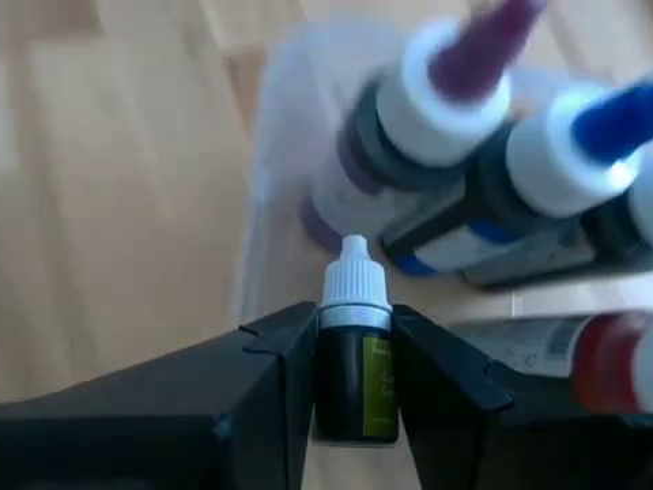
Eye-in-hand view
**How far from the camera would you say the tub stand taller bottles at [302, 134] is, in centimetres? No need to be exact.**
19

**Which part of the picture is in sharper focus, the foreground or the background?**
The foreground

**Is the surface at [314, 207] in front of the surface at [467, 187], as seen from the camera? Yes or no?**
No.

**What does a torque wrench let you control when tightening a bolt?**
It lets you control how much twisting force is applied to the bolt.

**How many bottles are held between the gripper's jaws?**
One bottle is held between the jaws.

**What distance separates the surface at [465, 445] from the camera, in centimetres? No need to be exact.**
7

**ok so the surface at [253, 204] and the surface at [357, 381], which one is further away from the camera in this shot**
surface at [253, 204]

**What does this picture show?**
A black gripper holds a small dark bottle with a white cap above a wooden surface, near a clear plastic container and several larger bottles.

